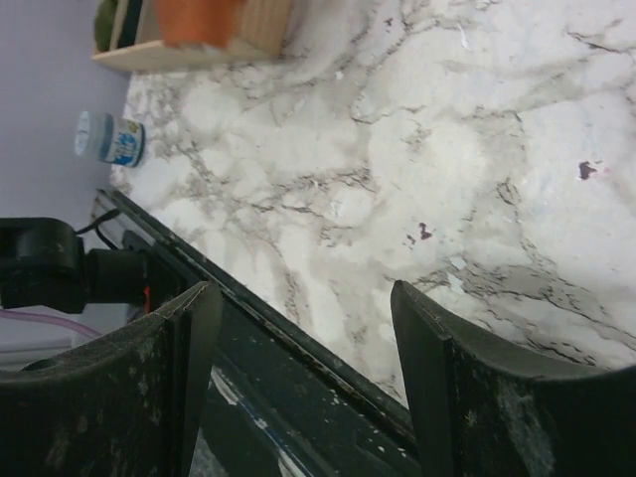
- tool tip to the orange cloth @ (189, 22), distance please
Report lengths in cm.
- 15.8cm
